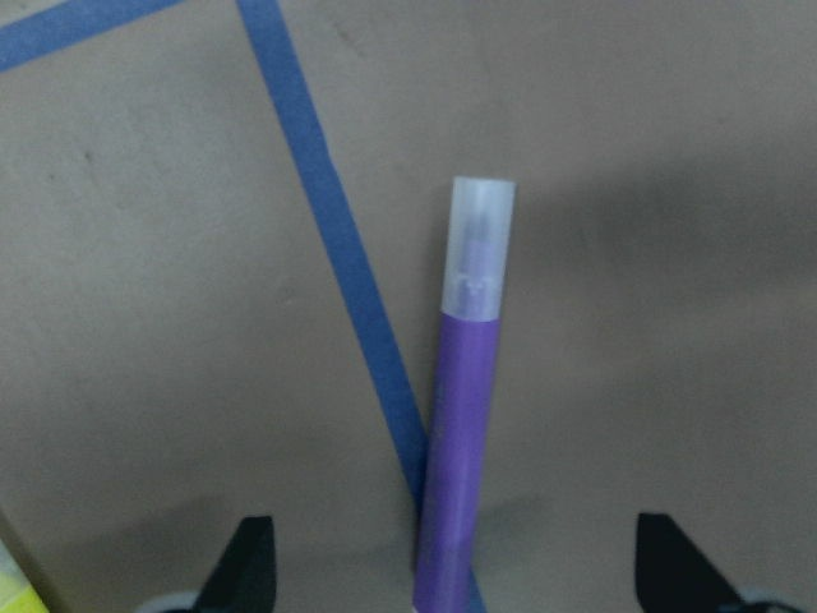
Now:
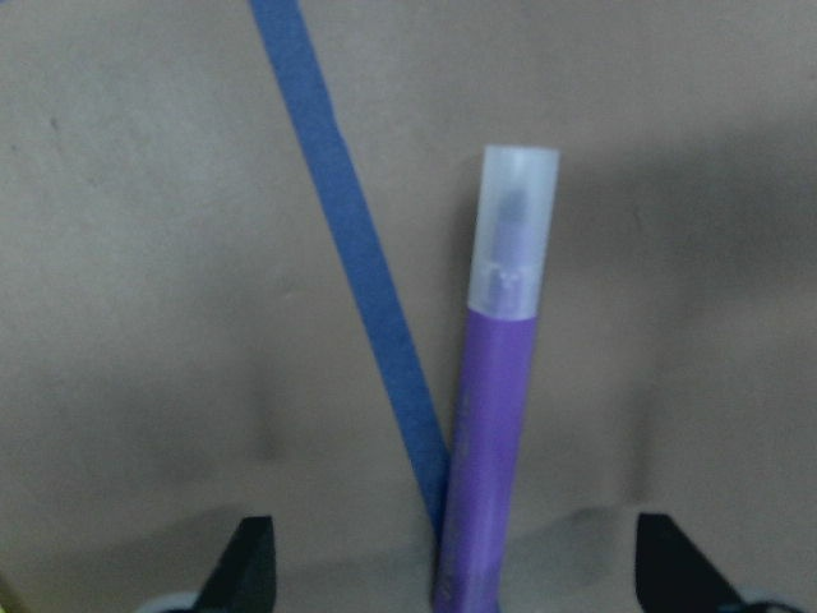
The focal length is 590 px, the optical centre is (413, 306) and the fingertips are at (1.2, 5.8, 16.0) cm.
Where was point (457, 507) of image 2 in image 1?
[435, 485]
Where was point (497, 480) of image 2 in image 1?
[469, 461]
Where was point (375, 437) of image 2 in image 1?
[364, 424]
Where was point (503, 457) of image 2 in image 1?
[474, 441]
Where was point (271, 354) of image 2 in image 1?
[273, 353]
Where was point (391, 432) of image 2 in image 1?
[377, 420]
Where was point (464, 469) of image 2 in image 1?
[440, 450]
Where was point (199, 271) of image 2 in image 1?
[212, 281]
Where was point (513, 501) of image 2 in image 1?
[484, 480]
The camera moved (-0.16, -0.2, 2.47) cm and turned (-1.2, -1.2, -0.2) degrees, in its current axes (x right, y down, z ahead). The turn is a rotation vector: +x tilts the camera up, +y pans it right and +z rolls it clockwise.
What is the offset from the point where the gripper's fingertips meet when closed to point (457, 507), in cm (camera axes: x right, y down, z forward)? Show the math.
Same point in image 1: (435, 485)
Lens distortion: small
With the camera's turn undone = (435, 485) rotated by (1.2, 1.2, 0.2) degrees = (447, 472)
Shift in y = 472 − 507 = -35 px
Pixels from centre = 472 − 306 = 166 px
Depth = (focal length × move down − pixels from centre × move ahead) ÷ shift = (590 × (-0.2) − 166 × 2.47) ÷ (-35) = (-118 − 410.02) ÷ (-35) = -528.02 ÷ (-35) = 15.1 cm
Right of the camera = (x − centre x) × depth ÷ focal length = (457 − 413) × 15.1 ÷ 590 = 1.1 cm
Down from the camera = (y − centre y) × depth ÷ focal length = (507 − 306) × 15.1 ÷ 590 = 5.1 cm
From the fingertips = (right, down, depth) − fingertips = (1.1, 5.1, 15.1) − (1.2, 5.8, 16.0) = (-0.1, -0.7, -0.9) cm
Between the fingers? yes
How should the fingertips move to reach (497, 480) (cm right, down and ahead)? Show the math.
Same point in image 1: (469, 461)
Lens distortion: small
With the camera's turn undone = (469, 461) rotated by (1.2, 1.2, 0.2) degrees = (481, 448)
Shift in y = 448 − 480 = -32 px
Pixels from centre = 448 − 306 = 142 px
Depth = (focal length × move down − pixels from centre × move ahead) ÷ shift = (590 × (-0.2) − 142 × 2.47) ÷ (-32) = (-118 − 350.74) ÷ (-32) = -468.74 ÷ (-32) = 14.6 cm
Right of the camera = (x − centre x) × depth ÷ focal length = (497 − 413) × 14.6 ÷ 590 = 2.1 cm
Down from the camera = (y − centre y) × depth ÷ focal length = (480 − 306) × 14.6 ÷ 590 = 4.3 cm
From the fingertips = (right, down, depth) − fingertips = (2.1, 4.3, 14.6) − (1.2, 5.8, 16.0) = (0.9, -1.5, -1.4) cm
Between the fingers? maybe
